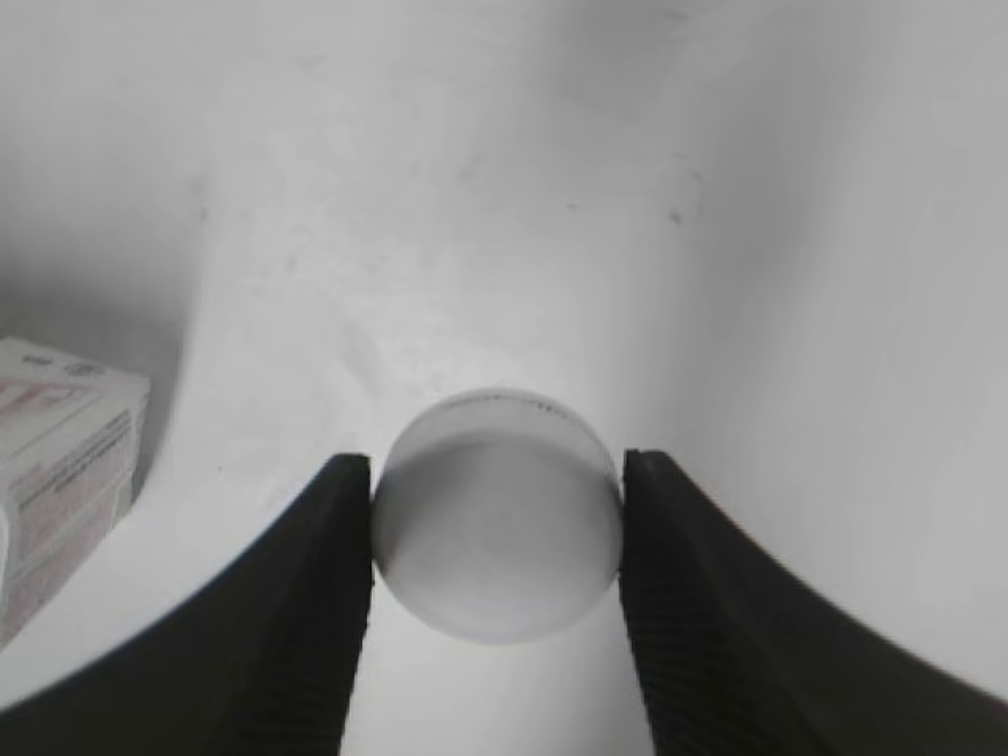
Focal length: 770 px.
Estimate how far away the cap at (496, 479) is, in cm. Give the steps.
Real size ~ 4.0 cm
Edges: (496, 389), (496, 643)
Size in pixels = 643 - 389 = 254 px
Distance = focal length * real size / size in pixels = 770 * 4.0 / 254 = 12.1 cm
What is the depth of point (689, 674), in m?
0.086
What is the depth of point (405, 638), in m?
0.297
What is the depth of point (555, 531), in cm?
11.7
